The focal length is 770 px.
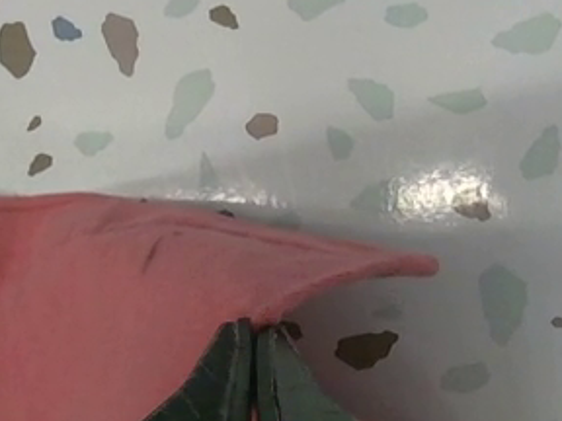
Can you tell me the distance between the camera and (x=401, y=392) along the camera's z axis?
0.224 meters

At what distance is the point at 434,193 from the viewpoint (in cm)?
22.0

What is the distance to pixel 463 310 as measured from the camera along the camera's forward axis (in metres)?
0.218

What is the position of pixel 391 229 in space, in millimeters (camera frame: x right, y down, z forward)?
(32, 6, 224)

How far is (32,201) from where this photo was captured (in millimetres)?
259

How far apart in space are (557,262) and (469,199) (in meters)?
0.029

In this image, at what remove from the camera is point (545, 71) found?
0.689 feet

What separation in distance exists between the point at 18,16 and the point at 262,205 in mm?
107

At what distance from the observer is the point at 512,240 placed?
0.702 ft

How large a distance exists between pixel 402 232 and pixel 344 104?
0.041 m

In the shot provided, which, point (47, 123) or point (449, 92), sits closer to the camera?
point (449, 92)

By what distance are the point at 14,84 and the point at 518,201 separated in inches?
6.60

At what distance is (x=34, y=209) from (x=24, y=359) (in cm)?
5.1

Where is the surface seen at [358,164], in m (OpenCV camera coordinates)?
(0.022, -0.013, 0.226)

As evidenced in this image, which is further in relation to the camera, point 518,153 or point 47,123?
point 47,123

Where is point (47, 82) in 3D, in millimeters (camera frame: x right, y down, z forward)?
(-78, -42, 257)

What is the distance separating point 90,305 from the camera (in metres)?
0.238

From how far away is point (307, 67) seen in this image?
230 millimetres

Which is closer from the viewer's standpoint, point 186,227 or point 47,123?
point 186,227

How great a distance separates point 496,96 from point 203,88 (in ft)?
0.286

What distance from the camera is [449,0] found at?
0.217 meters
